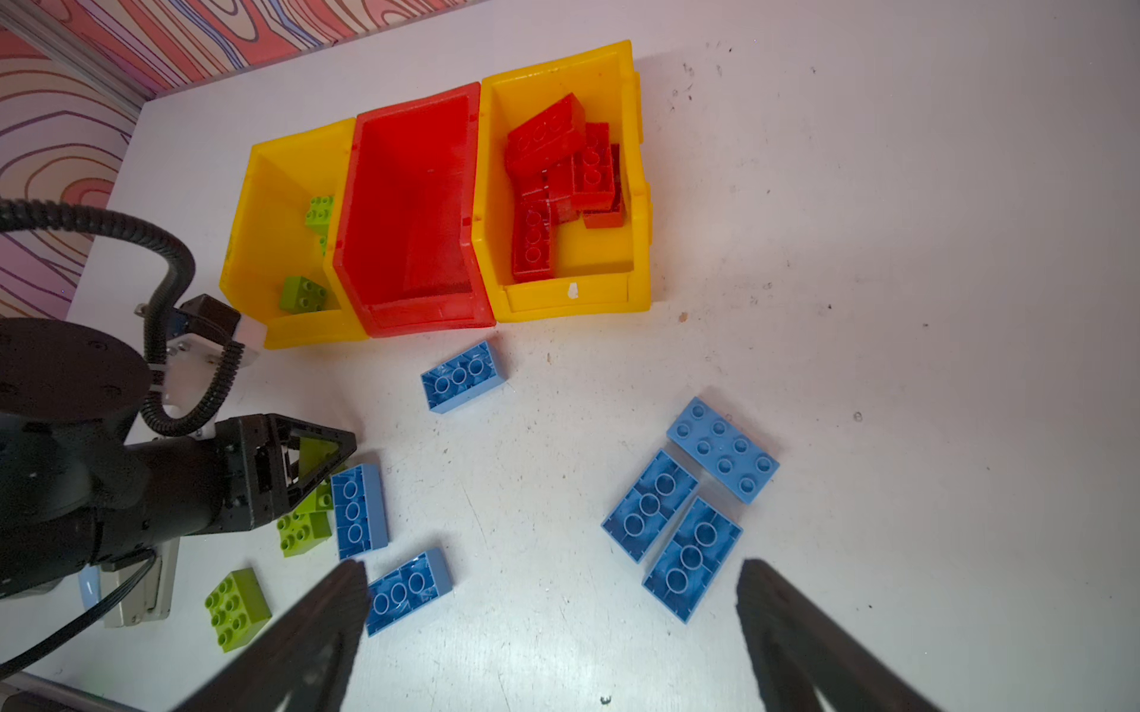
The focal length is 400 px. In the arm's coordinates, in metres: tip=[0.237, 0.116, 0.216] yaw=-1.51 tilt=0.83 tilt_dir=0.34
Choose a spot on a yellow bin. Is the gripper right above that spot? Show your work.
Yellow bin: at (599, 280)
Spot straight below the gripper: (626, 524)
Gap right in the picture ≈ -0.006 m
Gap up in the picture ≈ 0.156 m
Picture right, in the arm's axes = (cos(yaw), sin(yaw)) = (cos(-1.51), sin(-1.51)) = (0.061, -0.998)
Picture up, in the arm's axes = (-sin(yaw), cos(yaw)) = (0.998, 0.061)
Move = gap right × picture right + gap up × picture up = -0.006 × (0.061, -0.998) + 0.156 × (0.998, 0.061) = (0.155, 0.016) m
Goal = tip + move = (0.237, 0.116) + (0.155, 0.016) = (0.392, 0.132) m
Distance to move = √(0.155² + 0.016²) = 0.156 m
Lined up (within 0.02 m)? 0.156 ≥ 0.02, so no
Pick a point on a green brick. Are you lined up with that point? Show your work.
Green brick: at (235, 604)
Spot straight below the gripper: (626, 524)
Gap right in the picture ≈ -0.322 m
Gap up in the picture ≈ -0.061 m
Picture right, in the arm's axes = (cos(yaw), sin(yaw)) = (cos(-1.51), sin(-1.51)) = (0.061, -0.998)
Picture up, in the arm's axes = (-sin(yaw), cos(yaw)) = (0.998, 0.061)
Move = gap right × picture right + gap up × picture up = -0.322 × (0.061, -0.998) + (-0.061) × (0.998, 0.061) = (-0.081, 0.318) m
Goal = tip + move = (0.237, 0.116) + (-0.081, 0.318) = (0.156, 0.434) m
Distance to move = √((-0.081)² + 0.318²) = 0.328 m
Lined up (within 0.02 m)? 0.328 ≥ 0.02, so no
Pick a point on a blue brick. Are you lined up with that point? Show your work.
Blue brick: at (706, 436)
Spot straight below the gripper: (626, 524)
Gap right in the picture ≈ 0.056 m
Gap up in the picture ≈ 0.053 m
Picture right, in the arm's axes = (cos(yaw), sin(yaw)) = (cos(-1.51), sin(-1.51)) = (0.061, -0.998)
Picture up, in the arm's axes = (-sin(yaw), cos(yaw)) = (0.998, 0.061)
Move = gap right × picture right + gap up × picture up = 0.056 × (0.061, -0.998) + 0.053 × (0.998, 0.061) = (0.056, -0.053) m
Goal = tip + move = (0.237, 0.116) + (0.056, -0.053) = (0.293, 0.063) m
Distance to move = √(0.056² + (-0.053)²) = 0.077 m
Lined up (within 0.02 m)? 0.077 ≥ 0.02, so no
